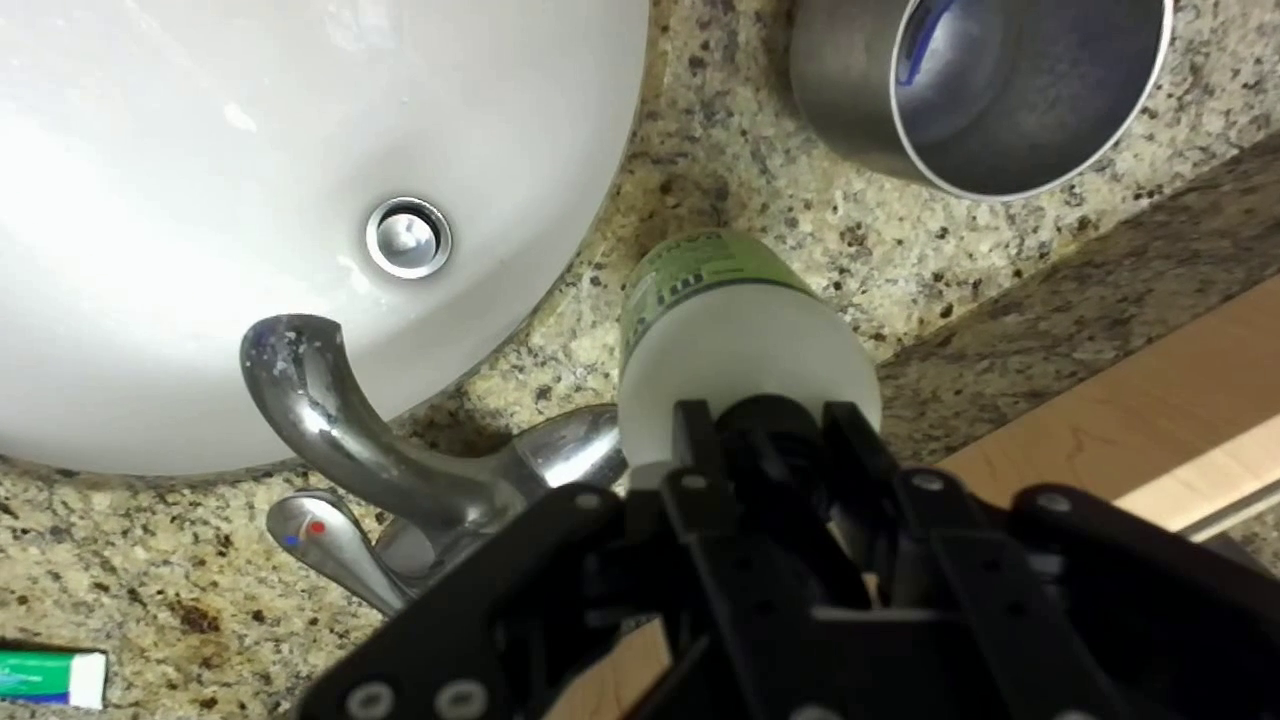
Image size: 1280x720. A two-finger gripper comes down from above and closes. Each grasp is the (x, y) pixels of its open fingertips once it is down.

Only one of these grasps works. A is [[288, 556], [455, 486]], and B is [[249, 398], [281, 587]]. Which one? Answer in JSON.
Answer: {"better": "A", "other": "slips"}

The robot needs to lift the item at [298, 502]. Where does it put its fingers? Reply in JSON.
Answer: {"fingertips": [[294, 438], [423, 571]]}

